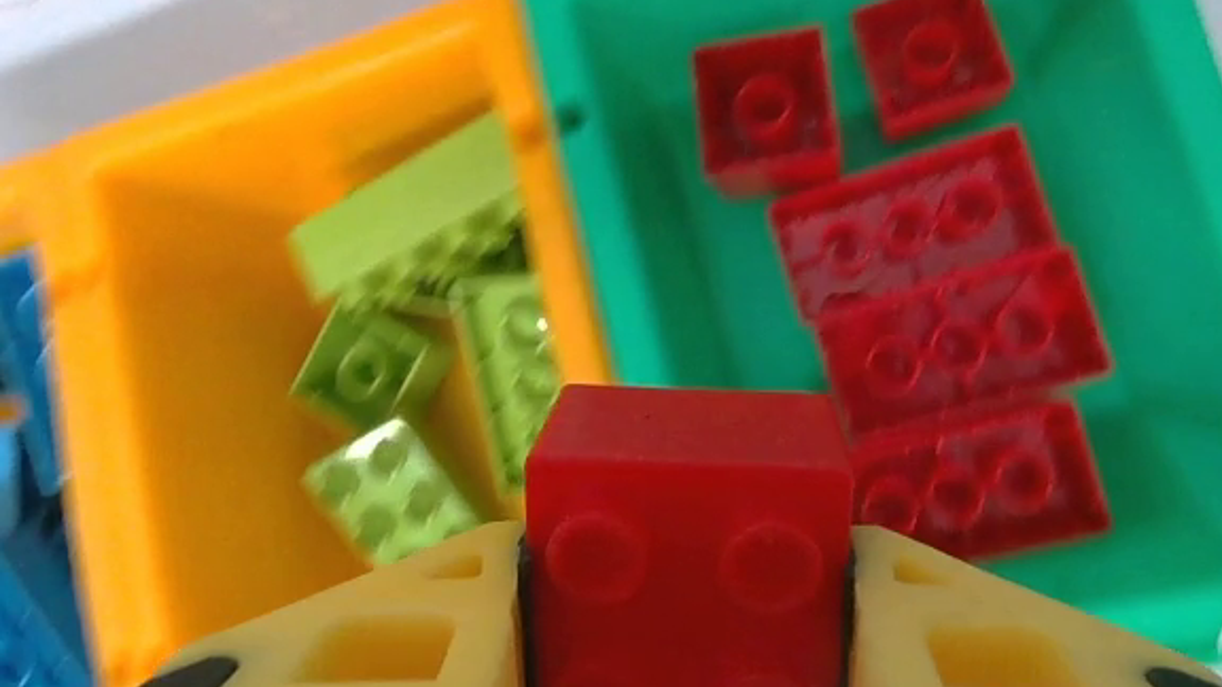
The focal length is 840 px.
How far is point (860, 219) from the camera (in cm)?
21.0
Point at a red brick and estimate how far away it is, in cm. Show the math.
Position in the image: (690, 562)
Opposite edges: (536, 565), (848, 575)
Size in the image = √((848 − 536)² + (575 − 565)²) = 312 px
Real size ≈ 3.0 cm
Distance from the camera = focal length × real size ÷ size in the image = 840 × 3.0 ÷ 312 = 8.1 cm
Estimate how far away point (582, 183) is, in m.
0.167
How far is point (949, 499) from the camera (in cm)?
20.1
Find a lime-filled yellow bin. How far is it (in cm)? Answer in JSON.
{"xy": [194, 384], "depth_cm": 20.5}
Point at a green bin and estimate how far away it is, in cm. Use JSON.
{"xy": [1220, 191], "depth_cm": 14.3}
